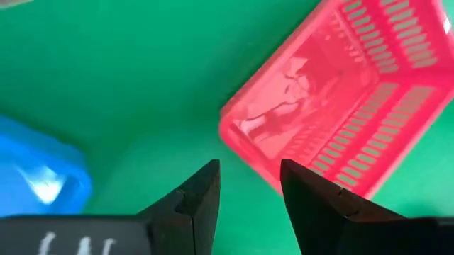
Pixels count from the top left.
### Left or right: which way does the red basket at pixel 336,107 travel to reach the blue basket at pixel 45,178 in this shot?
Left.

### If the red basket at pixel 336,107 were slid to the blue basket at pixel 45,178, which way would it move in the image, down or up?
Down.

### The blue basket at pixel 45,178 is the target. Does the red basket at pixel 336,107 need to go farther from the camera or closer to it to reach it? Answer with one word.
Closer.

